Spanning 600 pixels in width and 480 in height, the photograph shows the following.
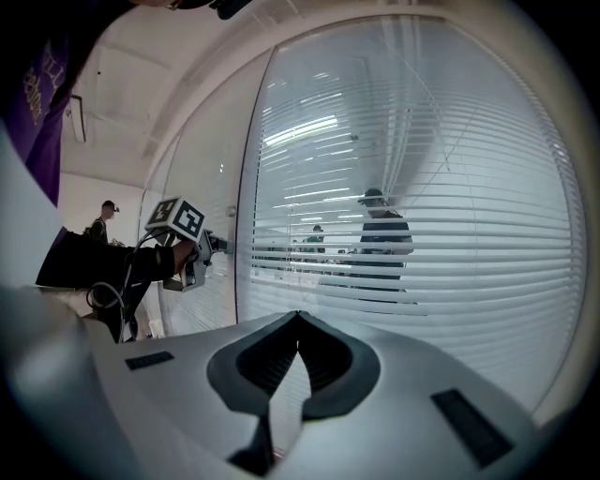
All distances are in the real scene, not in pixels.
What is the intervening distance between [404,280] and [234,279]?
0.40 meters

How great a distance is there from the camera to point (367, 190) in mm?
240

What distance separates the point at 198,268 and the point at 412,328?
400mm

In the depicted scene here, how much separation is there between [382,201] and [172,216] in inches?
13.82

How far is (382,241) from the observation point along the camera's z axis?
0.22 metres

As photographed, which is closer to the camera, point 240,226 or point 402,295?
point 402,295

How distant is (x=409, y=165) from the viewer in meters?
0.20

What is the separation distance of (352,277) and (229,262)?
0.33 m

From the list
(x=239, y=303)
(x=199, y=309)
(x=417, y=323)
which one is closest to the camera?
(x=417, y=323)

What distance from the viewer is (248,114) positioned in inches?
16.50

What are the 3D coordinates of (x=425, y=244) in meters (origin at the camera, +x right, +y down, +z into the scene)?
(0.209, 0.007, 0.191)

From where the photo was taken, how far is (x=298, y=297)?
288mm

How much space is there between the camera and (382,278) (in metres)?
0.22

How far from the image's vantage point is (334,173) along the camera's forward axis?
0.27m

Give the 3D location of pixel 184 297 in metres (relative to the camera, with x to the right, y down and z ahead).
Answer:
(-0.575, 0.287, 0.559)

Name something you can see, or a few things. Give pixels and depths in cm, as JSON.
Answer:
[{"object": "person", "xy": [382, 238], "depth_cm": 22.5}]

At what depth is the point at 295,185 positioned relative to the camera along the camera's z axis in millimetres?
309

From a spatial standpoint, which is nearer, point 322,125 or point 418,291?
point 418,291
